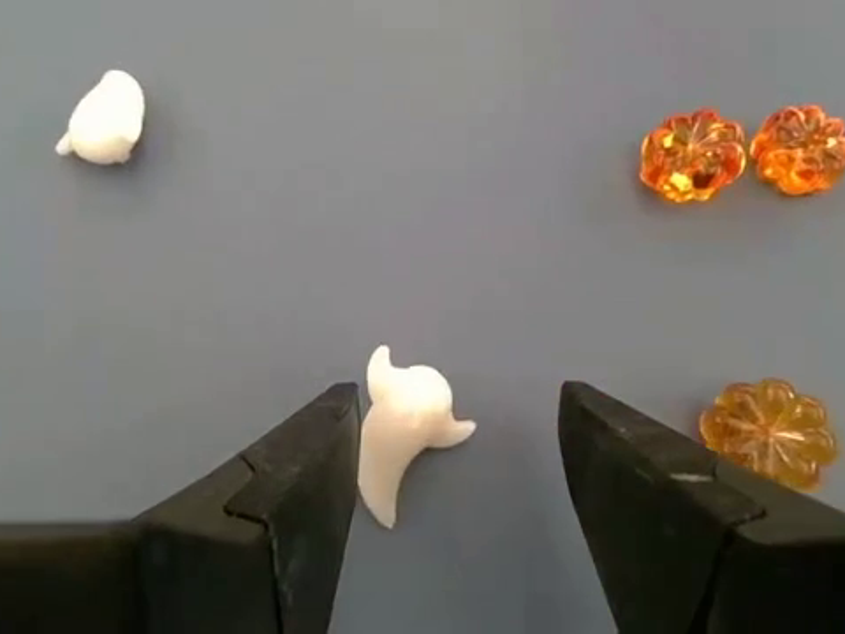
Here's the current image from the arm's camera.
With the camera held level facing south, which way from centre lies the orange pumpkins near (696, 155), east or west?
west
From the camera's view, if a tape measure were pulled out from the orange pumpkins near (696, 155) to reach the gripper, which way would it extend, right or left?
left
